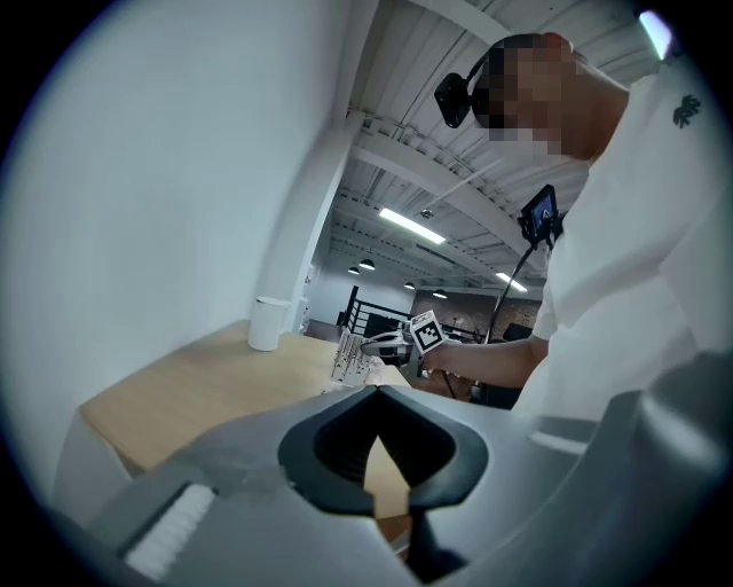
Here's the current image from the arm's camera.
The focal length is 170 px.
Input: Which is closer to the camera if you compare the card at (347,358) and point (238,288)?
Output: The card at (347,358) is closer to the camera.
Input: What depth does the camera see point (218,374) at?
Output: Estimated at 0.42 m.
Input: how far apart the card at (347,358) and point (238,288)
Output: Just about 0.83 m.
Input: At what distance from the camera does point (285,325) appear?
Output: Roughly 1.43 m.
